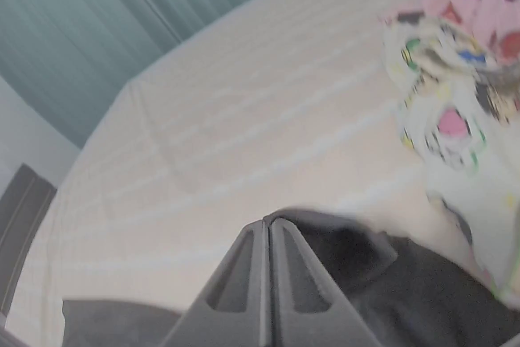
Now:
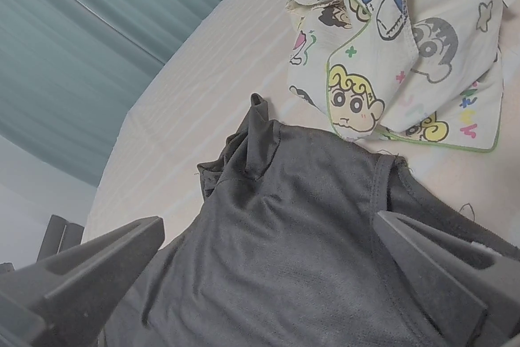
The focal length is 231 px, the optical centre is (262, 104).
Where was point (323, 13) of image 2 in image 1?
[478, 90]
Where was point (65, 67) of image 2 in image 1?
[74, 16]
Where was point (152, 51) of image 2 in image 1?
[170, 24]
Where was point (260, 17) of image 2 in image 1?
[324, 32]
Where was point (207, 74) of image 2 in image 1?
[241, 79]
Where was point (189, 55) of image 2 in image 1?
[215, 43]
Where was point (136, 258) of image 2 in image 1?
on the gripper
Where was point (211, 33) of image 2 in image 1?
[247, 27]
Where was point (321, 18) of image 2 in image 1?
[478, 98]
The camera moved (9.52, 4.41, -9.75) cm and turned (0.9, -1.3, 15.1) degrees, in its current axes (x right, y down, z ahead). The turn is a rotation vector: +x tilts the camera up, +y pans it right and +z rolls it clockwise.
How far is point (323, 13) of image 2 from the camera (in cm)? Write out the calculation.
In image 1: (478, 90)
Lens distortion: too large to triangulate
Estimated depth ≈ 22.9 cm
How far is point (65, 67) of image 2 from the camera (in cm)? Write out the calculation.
In image 1: (74, 16)
Lens distortion: too large to triangulate
Estimated depth ≈ 138.7 cm
